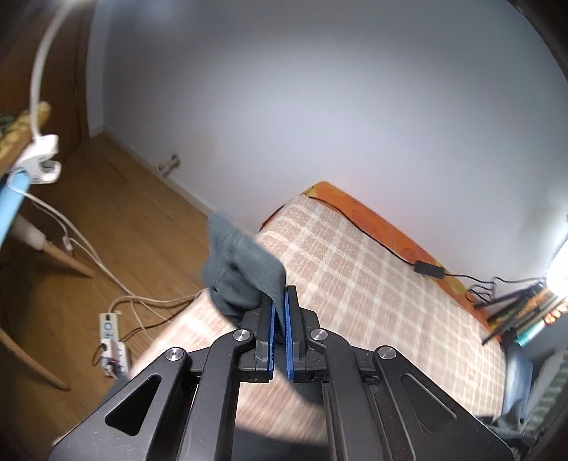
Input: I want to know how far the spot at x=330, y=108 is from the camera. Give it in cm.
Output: 34.4 cm.
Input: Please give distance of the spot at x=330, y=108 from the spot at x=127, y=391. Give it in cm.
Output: 43.5 cm.
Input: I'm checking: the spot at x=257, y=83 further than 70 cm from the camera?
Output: No.
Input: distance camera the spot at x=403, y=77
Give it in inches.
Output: 9.5 in.
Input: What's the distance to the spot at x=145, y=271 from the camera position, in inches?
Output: 20.4 in.
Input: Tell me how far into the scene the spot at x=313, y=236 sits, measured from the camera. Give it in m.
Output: 0.311 m.
